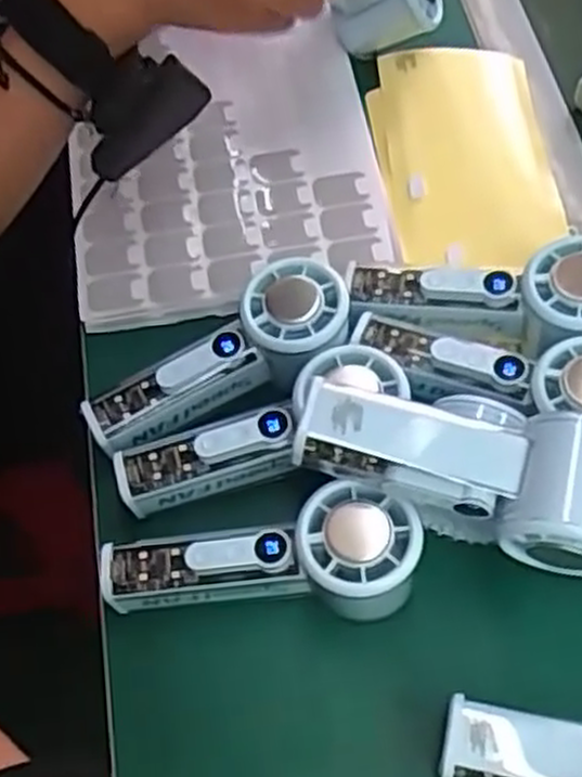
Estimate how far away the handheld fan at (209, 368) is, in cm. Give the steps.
Edges: (105, 454), (339, 274)
Actual span: about 15.8 cm
Apparent span = sqrt((339 - 105)^2 + (454 - 274)^2) = 295 px
Focal length: about 860 px
Distance from the camera = focal length * actual span / apparent span = 860 * 15.8 / 295 = 46.1 cm
